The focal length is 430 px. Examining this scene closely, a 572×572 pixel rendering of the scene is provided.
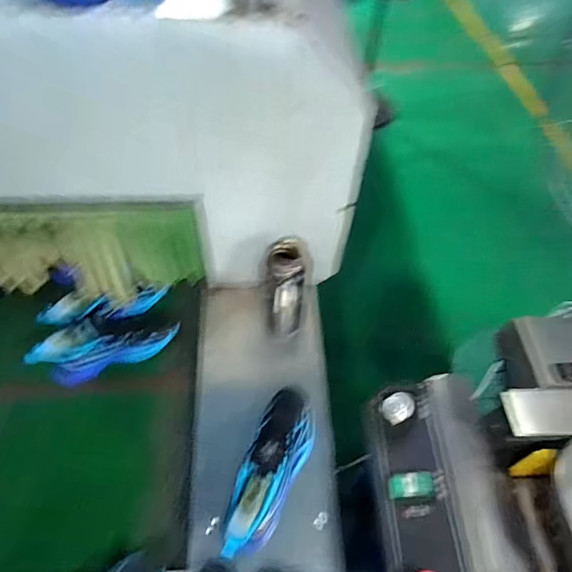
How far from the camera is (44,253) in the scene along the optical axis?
82.3cm

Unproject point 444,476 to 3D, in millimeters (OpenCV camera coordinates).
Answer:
(217, 261, 587)

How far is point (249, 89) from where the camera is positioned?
0.579m

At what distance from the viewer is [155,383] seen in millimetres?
961

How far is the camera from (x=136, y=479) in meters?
0.920

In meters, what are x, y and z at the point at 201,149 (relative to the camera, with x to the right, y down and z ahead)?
(-0.134, -0.216, 0.676)

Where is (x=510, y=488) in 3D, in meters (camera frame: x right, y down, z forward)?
(0.302, 0.272, 0.576)

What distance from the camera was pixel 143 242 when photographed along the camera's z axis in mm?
842

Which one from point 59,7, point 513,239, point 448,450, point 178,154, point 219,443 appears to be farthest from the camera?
point 513,239

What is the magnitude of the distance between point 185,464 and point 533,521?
528mm

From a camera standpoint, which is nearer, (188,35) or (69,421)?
(188,35)

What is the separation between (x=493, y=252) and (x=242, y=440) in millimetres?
1860

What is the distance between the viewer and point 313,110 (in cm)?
58.9

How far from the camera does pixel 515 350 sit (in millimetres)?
658

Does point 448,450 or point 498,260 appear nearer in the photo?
point 448,450

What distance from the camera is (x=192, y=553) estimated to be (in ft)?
2.168

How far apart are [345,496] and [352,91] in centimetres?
82.6

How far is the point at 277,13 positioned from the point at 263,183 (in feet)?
0.900

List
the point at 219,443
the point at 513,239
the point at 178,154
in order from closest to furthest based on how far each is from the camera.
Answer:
the point at 178,154 < the point at 219,443 < the point at 513,239

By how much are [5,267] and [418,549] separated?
2.827 ft

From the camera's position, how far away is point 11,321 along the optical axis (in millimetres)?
864

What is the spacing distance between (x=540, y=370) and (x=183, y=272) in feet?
2.205

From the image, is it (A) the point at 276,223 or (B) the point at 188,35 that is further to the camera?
(A) the point at 276,223
